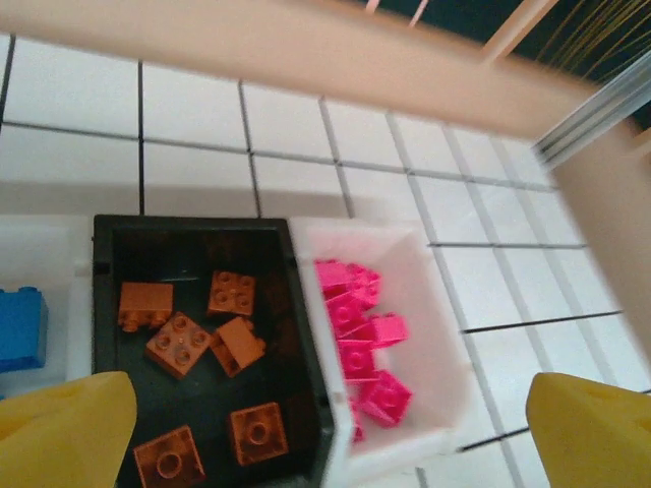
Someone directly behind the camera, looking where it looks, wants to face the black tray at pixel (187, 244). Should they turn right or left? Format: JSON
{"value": "left"}
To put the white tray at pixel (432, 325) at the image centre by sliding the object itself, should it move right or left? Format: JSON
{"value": "left"}
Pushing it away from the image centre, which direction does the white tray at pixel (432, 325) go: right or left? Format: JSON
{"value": "right"}
